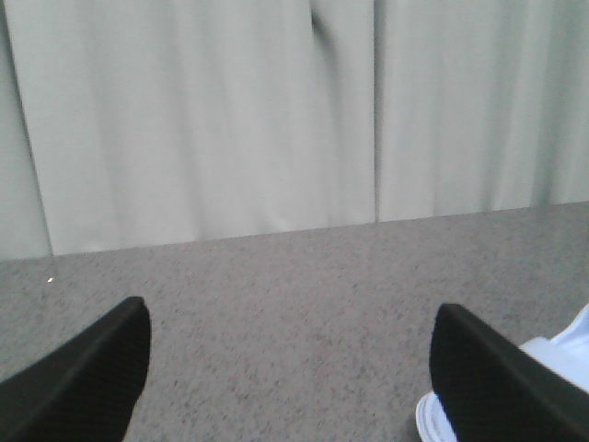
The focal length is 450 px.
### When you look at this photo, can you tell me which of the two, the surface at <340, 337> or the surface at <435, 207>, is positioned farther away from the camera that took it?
It would be the surface at <435, 207>.

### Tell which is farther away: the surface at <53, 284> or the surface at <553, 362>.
The surface at <53, 284> is farther.

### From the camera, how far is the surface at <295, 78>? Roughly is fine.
I'd say 555 mm.

